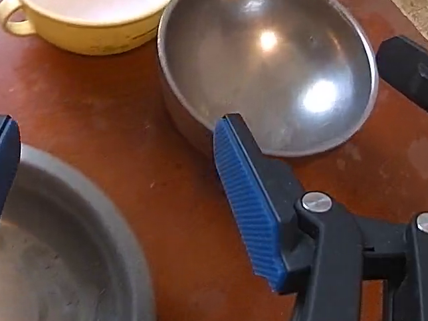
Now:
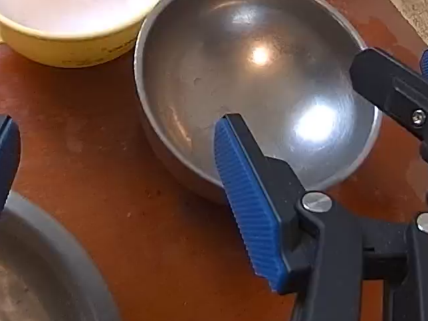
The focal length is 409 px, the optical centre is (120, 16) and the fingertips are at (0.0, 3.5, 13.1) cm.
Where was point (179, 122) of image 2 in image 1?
[197, 101]
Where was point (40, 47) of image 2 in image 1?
[71, 34]
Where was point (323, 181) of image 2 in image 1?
[326, 151]
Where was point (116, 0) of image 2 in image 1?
out of view
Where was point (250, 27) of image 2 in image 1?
[259, 16]
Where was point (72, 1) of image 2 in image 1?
out of view
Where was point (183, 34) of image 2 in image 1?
[199, 22]
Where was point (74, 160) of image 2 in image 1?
[100, 137]
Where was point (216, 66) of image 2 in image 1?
[229, 51]
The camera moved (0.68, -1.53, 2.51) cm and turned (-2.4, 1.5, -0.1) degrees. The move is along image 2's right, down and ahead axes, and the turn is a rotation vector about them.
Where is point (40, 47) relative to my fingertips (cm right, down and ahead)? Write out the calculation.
Match in image 1: (71, 34)
Lens distortion: small
With the camera's turn undone = (71, 34) rotated by (2.4, -1.5, 0.1) degrees = (60, 17)
Parallax in y = 17 - 47 = -30 px
Pixels from centre = 17 - 16 = 1 px
Depth = (focal length × move down - pixels from centre × move ahead) / parallax = (409 × (-1.53) - 1 × 2.51) / (-30) = (-625.77 - 2.51) / (-30) = -628.28 / (-30) = 20.9 cm
Right of the camera = (x - centre x) × depth / focal length = (40 - 120) × 20.9 / 409 = -4.1 cm
Down from the camera = (y - centre y) × depth / focal length = (47 - 16) × 20.9 / 409 = 1.6 cm
Offset = (right, down, depth) - fingertips = (-4.1, 1.6, 20.9) - (0.0, 3.5, 13.1) = (-4.1, -1.9, 7.8) cm
Between the fingers? no
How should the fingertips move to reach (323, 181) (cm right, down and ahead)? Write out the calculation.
Match in image 1: (326, 151)
Lens distortion: too large to triangulate
Depth ≈ 13.7 cm
Right of the camera ≈ 8.0 cm
Down from the camera ≈ 6.5 cm
Offset = (right, down, depth) - fingertips = (8.0, 6.5, 13.7) - (0.0, 3.5, 13.1) = (8.0, 3.0, 0.6) cm
Between the fingers? no
